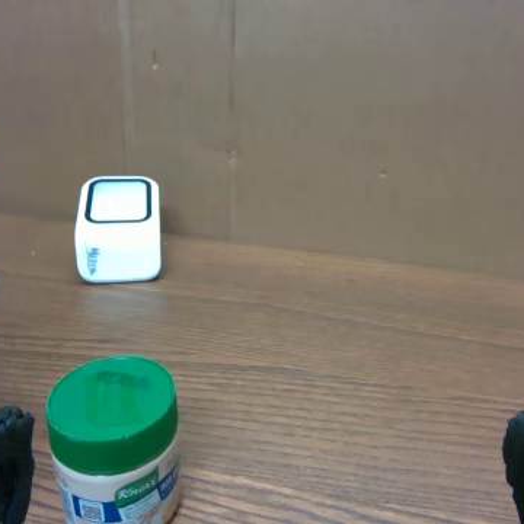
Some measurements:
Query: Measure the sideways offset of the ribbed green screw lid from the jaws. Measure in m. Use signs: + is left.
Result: +0.087
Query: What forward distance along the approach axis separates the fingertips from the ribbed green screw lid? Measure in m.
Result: 0.122
